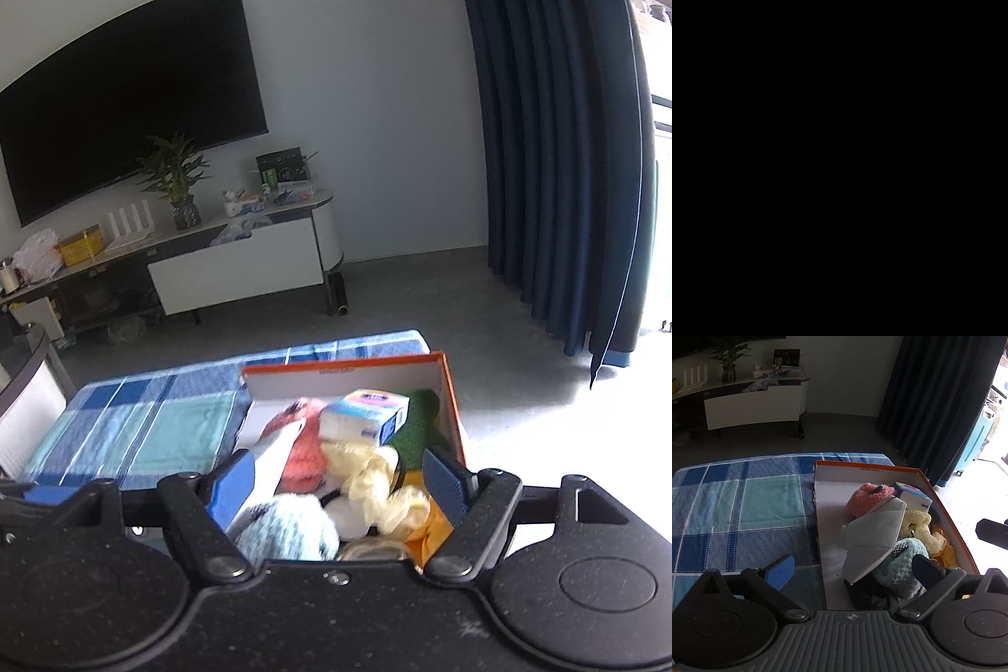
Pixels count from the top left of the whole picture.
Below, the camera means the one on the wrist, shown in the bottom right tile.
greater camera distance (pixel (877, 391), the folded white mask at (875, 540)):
pixel (877, 391)
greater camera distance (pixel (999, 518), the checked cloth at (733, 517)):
pixel (999, 518)
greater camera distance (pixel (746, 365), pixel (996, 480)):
pixel (996, 480)
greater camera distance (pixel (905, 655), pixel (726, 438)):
pixel (726, 438)
